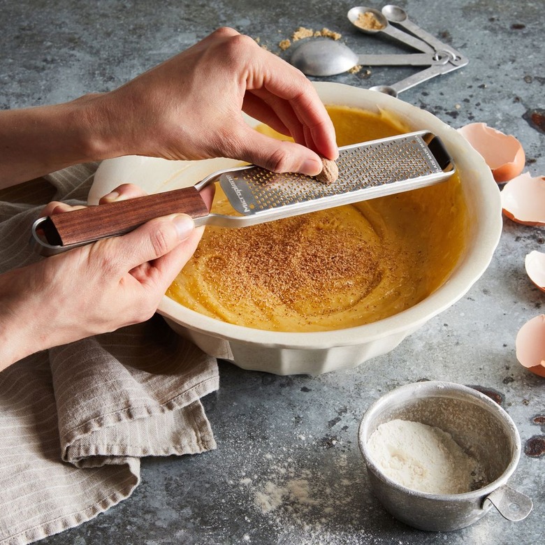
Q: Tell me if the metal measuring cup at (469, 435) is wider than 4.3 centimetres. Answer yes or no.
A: yes
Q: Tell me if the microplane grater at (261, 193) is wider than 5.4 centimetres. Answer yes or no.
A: no
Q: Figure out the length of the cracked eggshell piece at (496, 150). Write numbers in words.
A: six centimetres
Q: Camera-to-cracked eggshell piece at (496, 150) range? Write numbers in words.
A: eighty-seven centimetres
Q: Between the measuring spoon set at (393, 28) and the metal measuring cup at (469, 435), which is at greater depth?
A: the measuring spoon set
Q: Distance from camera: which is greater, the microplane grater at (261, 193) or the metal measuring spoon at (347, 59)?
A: the metal measuring spoon
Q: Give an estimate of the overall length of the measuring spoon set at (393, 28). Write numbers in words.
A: fifteen centimetres
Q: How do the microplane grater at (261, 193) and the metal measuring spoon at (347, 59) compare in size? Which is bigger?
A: the microplane grater
